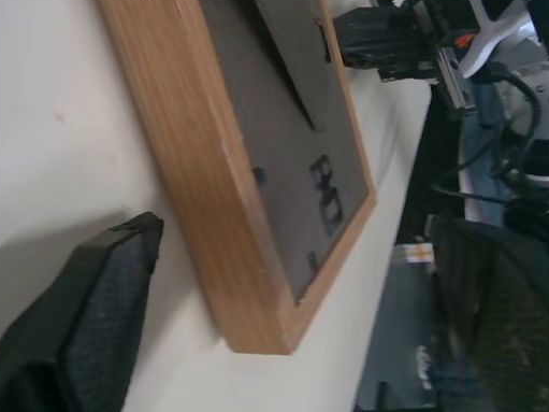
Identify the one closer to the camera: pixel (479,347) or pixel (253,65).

pixel (479,347)

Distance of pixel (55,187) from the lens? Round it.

roughly 9 cm

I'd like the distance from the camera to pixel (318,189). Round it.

roughly 15 cm

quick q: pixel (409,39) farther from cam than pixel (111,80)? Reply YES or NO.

YES

